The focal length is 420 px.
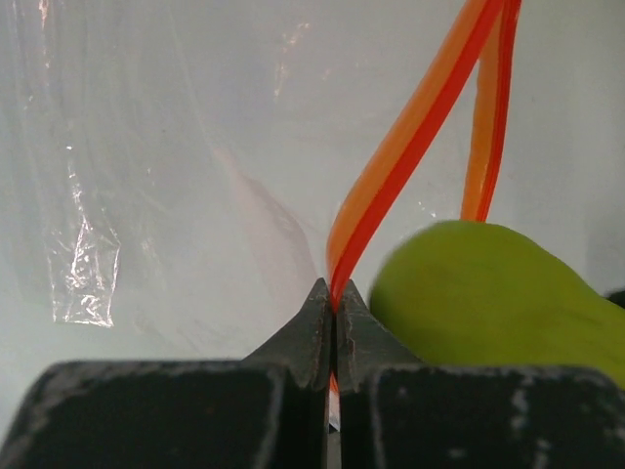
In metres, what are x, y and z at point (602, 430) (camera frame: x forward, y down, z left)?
(0.029, 0.015, -0.021)

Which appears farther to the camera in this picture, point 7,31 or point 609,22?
point 609,22

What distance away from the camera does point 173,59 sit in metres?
0.270

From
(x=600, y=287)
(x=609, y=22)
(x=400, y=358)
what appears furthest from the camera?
(x=600, y=287)

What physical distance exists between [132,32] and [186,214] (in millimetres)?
117

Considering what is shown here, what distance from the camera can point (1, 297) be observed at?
0.972ft

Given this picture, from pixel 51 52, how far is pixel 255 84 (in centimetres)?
12.0

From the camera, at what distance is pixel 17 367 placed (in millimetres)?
312

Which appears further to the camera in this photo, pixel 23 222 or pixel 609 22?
pixel 609 22

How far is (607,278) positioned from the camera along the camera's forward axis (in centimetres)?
38.1

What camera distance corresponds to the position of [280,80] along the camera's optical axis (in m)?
0.283

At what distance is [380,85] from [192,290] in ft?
0.661

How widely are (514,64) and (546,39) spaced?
31mm

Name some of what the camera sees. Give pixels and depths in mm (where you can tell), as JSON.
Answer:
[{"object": "bag", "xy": [80, 264], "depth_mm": 298}, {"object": "zipper", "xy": [417, 139]}]

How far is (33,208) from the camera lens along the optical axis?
283 millimetres

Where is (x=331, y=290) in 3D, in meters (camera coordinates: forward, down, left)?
(0.129, 0.017, -0.006)

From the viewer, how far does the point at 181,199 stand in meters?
0.296

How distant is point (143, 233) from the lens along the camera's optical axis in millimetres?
298
